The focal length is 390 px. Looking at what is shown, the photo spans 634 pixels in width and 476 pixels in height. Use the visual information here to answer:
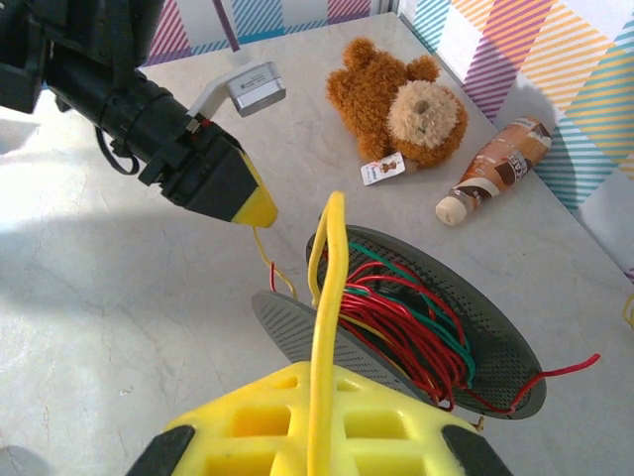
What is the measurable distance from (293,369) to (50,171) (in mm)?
575

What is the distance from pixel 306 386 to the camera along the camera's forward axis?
0.257ft

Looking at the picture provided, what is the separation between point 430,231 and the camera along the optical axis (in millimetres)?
461

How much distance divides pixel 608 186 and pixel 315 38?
1.645ft

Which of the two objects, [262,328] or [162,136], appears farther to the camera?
[262,328]

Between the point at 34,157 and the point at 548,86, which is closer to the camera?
the point at 548,86

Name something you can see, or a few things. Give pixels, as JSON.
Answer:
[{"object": "spool", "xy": [495, 338]}, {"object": "yellow cable", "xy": [327, 298]}]

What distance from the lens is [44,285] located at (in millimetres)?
434

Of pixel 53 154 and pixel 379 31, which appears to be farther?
pixel 379 31

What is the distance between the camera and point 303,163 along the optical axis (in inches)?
20.53

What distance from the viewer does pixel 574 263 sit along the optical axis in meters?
0.435

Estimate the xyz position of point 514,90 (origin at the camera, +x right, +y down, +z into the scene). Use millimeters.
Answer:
(267, -196, 510)

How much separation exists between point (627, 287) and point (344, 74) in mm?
406

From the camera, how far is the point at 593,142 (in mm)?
425

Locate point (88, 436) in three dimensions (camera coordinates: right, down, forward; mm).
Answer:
(-204, 180, 352)

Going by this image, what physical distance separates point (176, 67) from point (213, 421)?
68.5 cm

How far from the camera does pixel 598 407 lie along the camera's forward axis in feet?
1.170

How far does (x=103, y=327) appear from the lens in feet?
1.333
